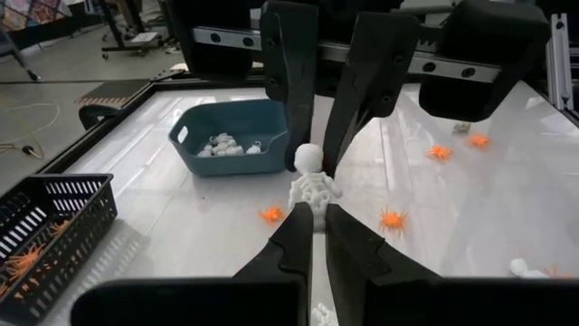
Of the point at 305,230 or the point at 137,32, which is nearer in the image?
the point at 305,230

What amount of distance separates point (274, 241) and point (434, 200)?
0.934 ft

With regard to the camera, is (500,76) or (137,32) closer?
(500,76)

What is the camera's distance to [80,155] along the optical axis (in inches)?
17.83

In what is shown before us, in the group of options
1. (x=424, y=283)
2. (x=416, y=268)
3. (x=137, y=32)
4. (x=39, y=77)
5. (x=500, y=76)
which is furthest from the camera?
(x=137, y=32)

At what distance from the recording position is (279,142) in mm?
340

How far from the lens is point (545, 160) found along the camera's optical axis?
34.4 centimetres

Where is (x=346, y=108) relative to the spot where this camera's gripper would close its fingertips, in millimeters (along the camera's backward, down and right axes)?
(-18, -44, 14)

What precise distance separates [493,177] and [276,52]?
306 millimetres

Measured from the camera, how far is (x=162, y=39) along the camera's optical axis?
4.00m

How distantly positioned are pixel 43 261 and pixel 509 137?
0.53m

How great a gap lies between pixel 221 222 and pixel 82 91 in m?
3.55

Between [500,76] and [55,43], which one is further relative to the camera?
[55,43]

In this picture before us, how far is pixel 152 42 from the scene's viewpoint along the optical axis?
3918 mm

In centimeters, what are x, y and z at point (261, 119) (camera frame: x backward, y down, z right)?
(-42.8, -6.8, -4.4)

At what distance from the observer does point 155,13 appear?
14.758 feet

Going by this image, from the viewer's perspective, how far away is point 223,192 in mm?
357

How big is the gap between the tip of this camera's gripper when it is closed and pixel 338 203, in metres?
0.22

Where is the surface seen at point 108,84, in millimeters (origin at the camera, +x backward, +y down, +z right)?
(-3110, -867, -1971)

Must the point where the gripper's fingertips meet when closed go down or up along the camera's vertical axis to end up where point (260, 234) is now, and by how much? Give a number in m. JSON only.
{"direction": "down", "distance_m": 0.051}

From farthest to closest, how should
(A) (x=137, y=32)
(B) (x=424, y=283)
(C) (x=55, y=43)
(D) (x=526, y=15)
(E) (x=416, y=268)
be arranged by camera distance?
(C) (x=55, y=43)
(A) (x=137, y=32)
(D) (x=526, y=15)
(E) (x=416, y=268)
(B) (x=424, y=283)

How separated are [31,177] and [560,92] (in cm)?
71.7

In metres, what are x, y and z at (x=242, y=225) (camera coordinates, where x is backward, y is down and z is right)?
(-0.313, 0.063, -0.053)

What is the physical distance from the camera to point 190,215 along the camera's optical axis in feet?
1.09

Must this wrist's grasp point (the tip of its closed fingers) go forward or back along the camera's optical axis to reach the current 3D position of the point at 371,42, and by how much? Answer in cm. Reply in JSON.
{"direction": "forward", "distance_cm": 2.3}

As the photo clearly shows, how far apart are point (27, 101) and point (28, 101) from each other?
0.039 ft

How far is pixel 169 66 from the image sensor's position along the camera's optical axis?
334.8cm
